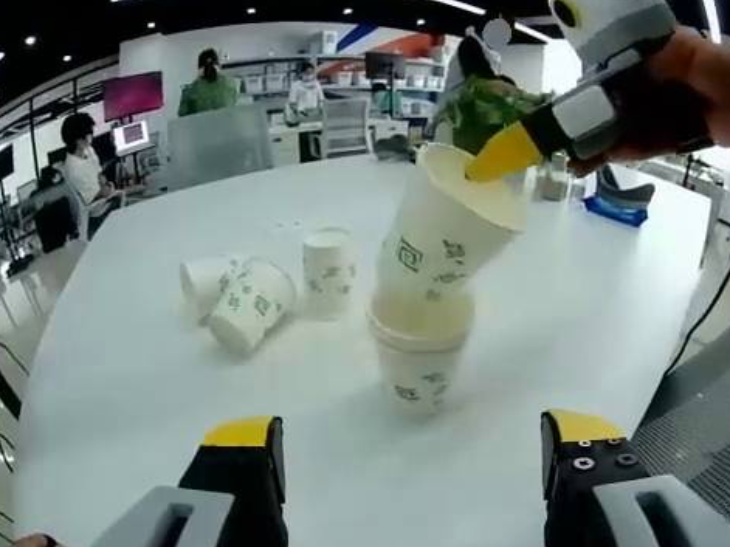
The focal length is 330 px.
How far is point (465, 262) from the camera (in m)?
0.172
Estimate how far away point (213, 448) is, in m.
0.076
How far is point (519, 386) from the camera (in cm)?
27.5
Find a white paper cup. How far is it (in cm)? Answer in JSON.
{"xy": [422, 335], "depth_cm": 19.8}
